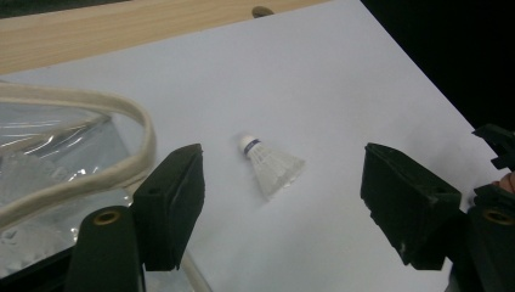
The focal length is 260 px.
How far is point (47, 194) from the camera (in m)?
0.103
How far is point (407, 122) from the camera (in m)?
0.473
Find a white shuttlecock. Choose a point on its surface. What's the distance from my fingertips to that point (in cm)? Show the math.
Where the fingertips would meet: at (280, 163), depth ≈ 11.4 cm
White shuttlecock: at (273, 164), depth ≈ 29.3 cm
Forward = object depth - fingertip depth = 29.3 - 11.4 = 17.9 cm
Right of the fingertips ≈ 0.8 cm
Down from the fingertips ≈ 1.3 cm
Distance = sqrt(forward^2 + right^2 + down^2) = sqrt(17.9^2 + 0.8^2 + 1.3^2) = 18.0 cm
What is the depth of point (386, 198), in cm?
8.3
